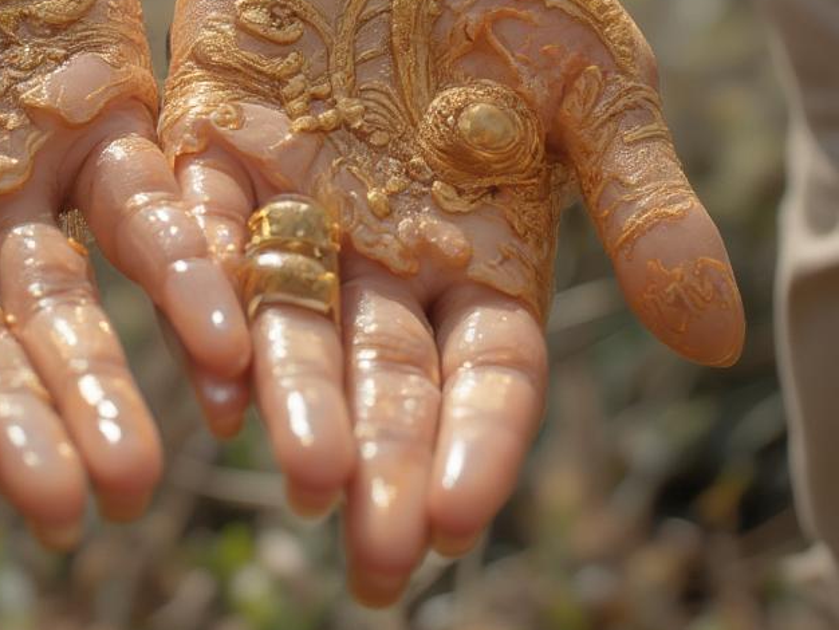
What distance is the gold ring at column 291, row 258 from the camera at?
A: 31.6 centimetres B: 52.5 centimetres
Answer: B
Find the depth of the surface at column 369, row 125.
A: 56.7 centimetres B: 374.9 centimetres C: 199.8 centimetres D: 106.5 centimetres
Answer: A
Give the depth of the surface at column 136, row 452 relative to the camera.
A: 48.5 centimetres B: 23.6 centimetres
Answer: A
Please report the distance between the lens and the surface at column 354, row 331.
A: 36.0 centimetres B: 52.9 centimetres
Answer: B
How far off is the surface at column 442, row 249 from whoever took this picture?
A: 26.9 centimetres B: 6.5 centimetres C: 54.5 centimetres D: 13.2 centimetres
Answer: C
